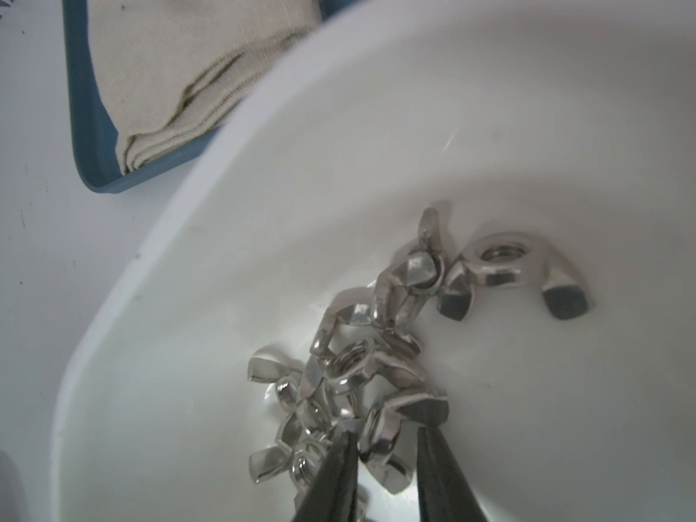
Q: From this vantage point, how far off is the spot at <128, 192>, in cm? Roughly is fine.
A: 18
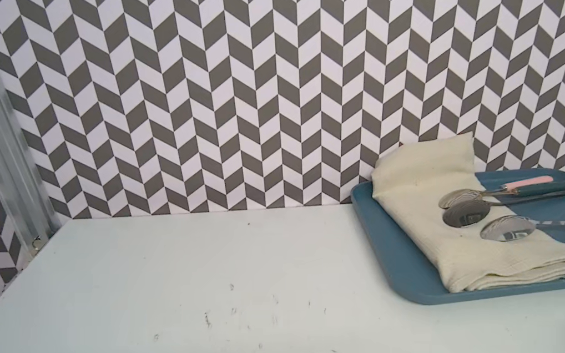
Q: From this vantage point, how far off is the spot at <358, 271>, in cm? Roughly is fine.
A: 34
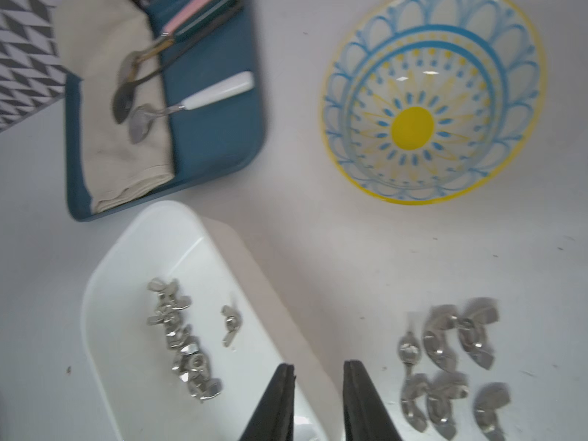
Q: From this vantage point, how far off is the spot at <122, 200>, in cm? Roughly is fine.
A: 29
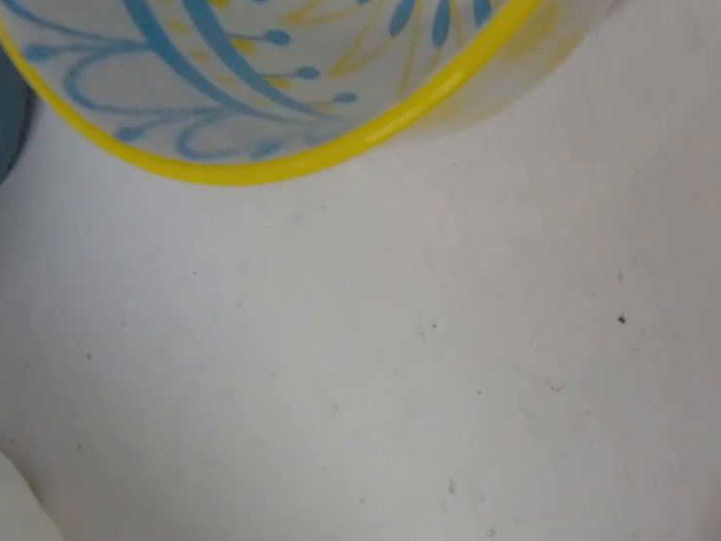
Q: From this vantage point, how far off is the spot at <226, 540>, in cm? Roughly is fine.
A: 16
